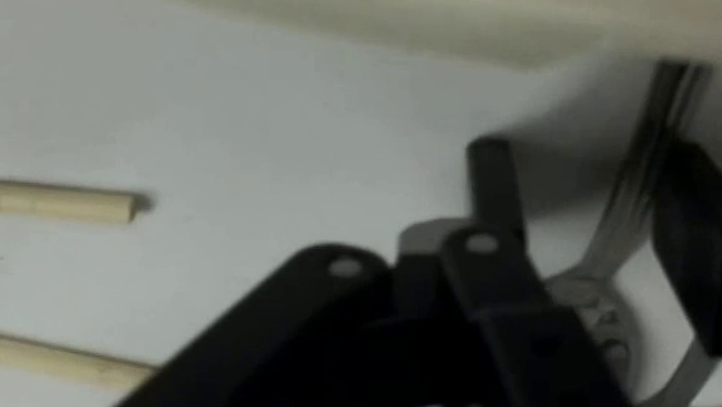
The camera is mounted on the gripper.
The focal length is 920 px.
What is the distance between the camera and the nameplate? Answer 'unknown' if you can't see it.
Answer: unknown
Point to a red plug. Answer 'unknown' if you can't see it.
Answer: unknown
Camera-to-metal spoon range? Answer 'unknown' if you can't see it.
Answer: The z-distance from the camera to the metal spoon is 17.7 centimeters.
